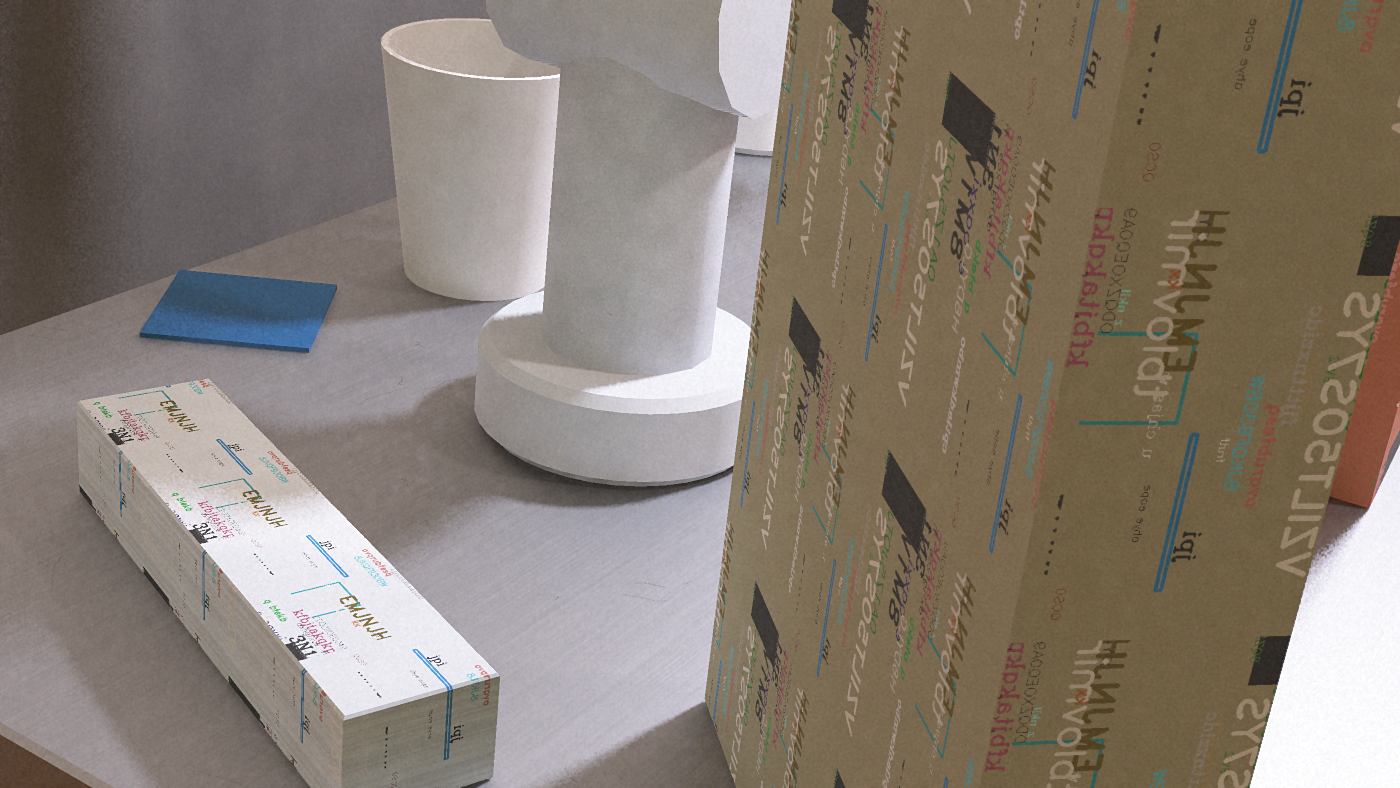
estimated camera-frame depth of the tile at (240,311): 0.800 meters
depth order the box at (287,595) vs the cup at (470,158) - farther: the cup
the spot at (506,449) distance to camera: 0.715 meters
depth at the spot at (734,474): 0.551 meters
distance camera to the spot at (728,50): 0.634 meters
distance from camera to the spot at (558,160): 0.694 meters
